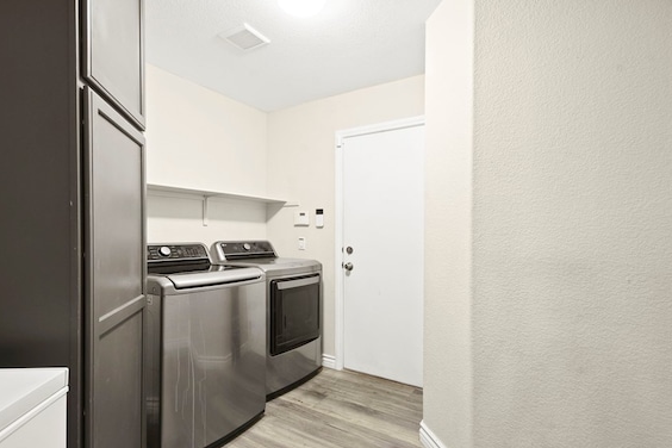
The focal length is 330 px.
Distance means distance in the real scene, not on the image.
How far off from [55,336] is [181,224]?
174cm

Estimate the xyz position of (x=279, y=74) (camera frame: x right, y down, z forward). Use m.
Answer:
(-0.43, -1.12, 2.54)

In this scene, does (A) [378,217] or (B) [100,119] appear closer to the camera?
(B) [100,119]

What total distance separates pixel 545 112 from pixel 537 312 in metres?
0.81

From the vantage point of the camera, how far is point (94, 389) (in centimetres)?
100

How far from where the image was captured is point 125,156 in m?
1.28

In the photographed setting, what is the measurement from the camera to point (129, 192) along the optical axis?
1.32 m

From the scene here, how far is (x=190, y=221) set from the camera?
2.63 metres

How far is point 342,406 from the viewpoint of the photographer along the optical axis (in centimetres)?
221

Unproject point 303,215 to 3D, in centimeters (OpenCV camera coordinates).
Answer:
(-30, -8, 305)

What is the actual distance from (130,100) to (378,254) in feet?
6.32

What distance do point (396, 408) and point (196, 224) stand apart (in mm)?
2021

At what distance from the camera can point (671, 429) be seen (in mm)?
1202

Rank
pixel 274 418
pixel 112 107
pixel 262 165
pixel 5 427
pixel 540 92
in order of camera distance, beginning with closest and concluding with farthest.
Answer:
pixel 5 427, pixel 112 107, pixel 540 92, pixel 274 418, pixel 262 165

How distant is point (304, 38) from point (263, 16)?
0.30 m

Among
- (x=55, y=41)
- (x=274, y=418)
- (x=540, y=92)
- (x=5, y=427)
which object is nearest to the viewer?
(x=5, y=427)

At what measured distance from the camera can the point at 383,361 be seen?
2.65m

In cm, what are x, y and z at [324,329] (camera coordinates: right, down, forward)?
(-10, 94, 292)

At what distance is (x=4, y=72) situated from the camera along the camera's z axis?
35.8 inches

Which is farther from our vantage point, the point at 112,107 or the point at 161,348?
the point at 161,348

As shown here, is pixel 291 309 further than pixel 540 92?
Yes

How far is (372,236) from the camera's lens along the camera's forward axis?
8.89ft

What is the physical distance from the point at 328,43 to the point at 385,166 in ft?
3.18
